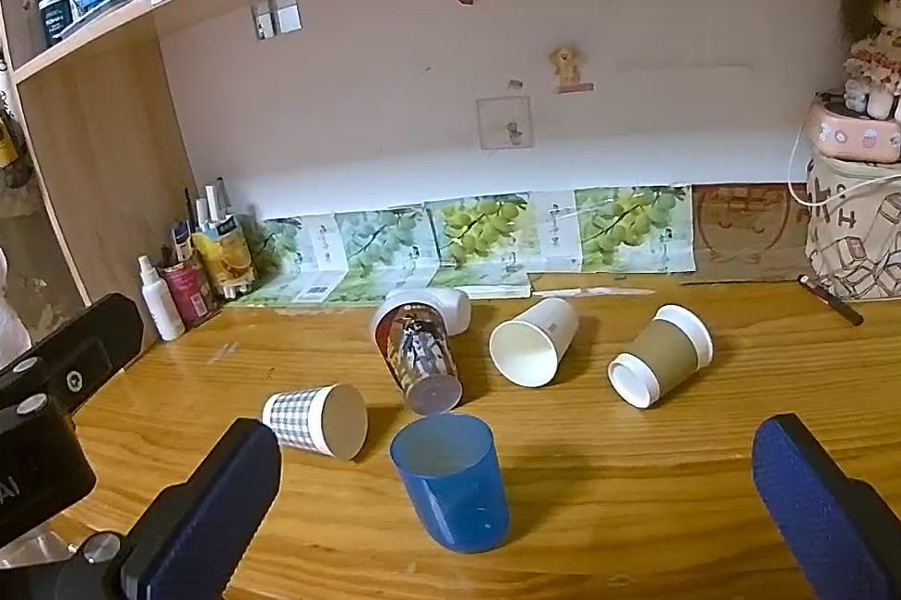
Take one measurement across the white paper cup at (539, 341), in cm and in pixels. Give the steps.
Actual size: about 6.8 cm
Endpoints: (501, 323), (565, 354)
Size in pixels = sqrt((565 - 501)^2 + (354 - 323)^2) = 71 px
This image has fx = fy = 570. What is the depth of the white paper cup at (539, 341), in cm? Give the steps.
Depth = focal length * actual size / size in pixels = 570 * 6.8 / 71 = 54.6 cm
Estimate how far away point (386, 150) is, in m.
0.77
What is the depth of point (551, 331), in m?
0.54
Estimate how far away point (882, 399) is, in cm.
44.0
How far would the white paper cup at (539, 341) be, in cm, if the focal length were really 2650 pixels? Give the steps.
Depth = focal length * actual size / size in pixels = 2650 * 6.8 / 71 = 253.8 cm
